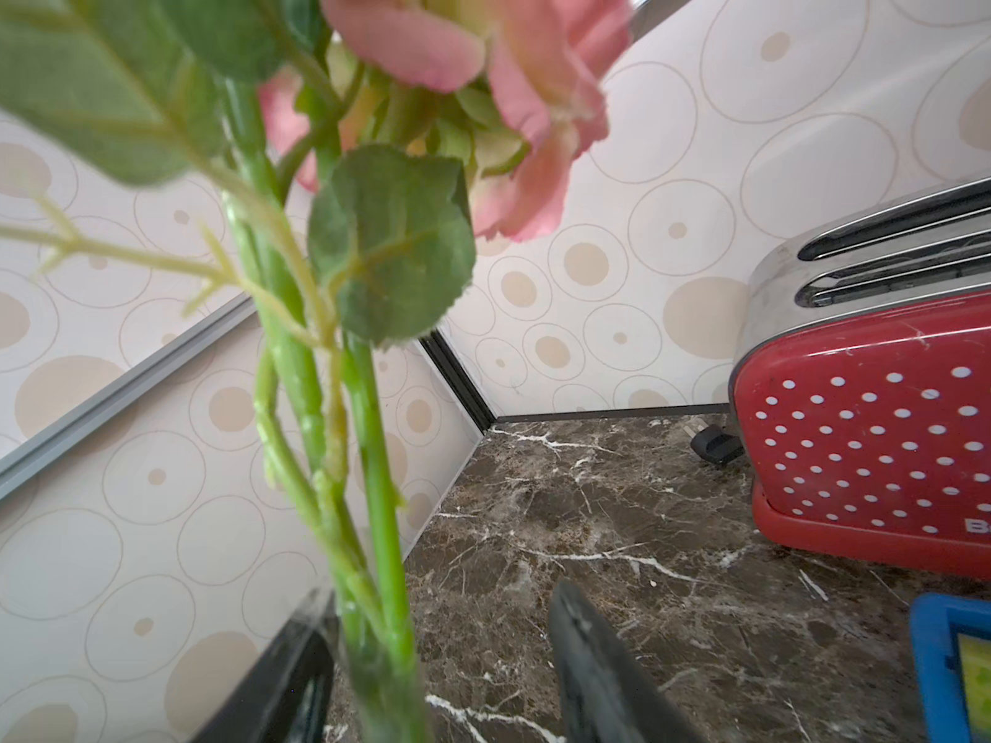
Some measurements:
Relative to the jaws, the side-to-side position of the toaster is 25.4 cm to the right.
